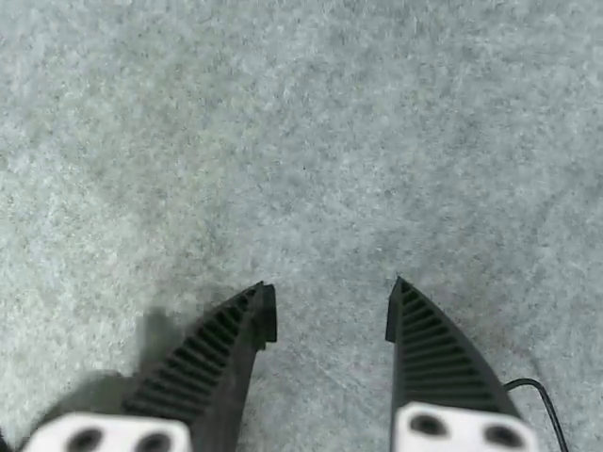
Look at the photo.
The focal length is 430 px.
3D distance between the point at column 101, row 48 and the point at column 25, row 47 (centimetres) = 5.8
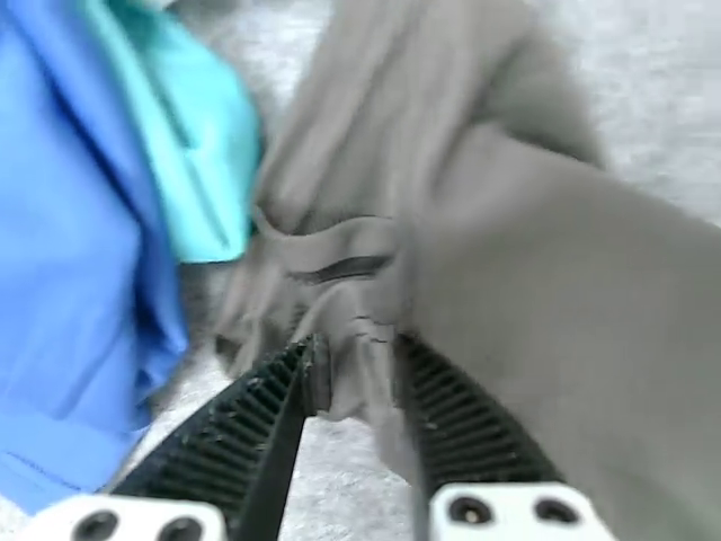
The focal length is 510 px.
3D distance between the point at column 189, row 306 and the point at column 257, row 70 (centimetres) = 7.5
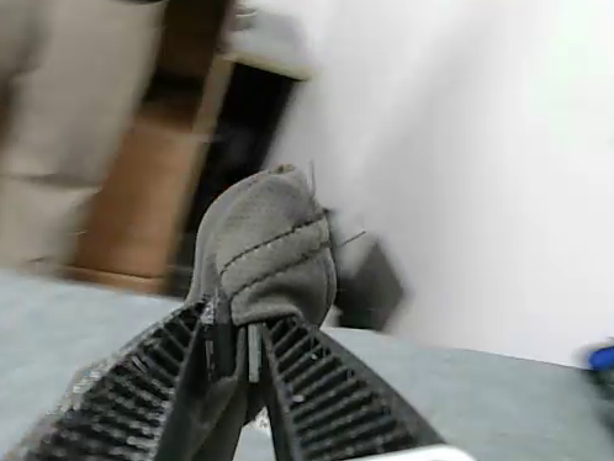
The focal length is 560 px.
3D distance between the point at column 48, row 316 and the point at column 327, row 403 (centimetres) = 52.8
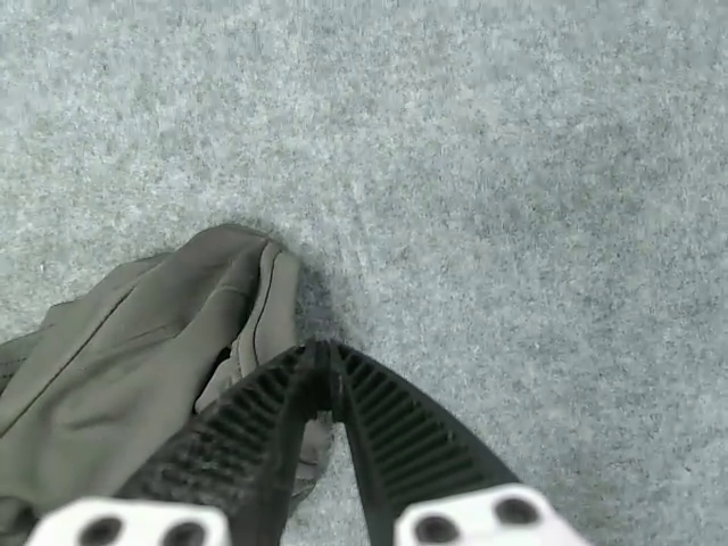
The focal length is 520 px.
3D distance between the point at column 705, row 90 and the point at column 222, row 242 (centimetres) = 24.2
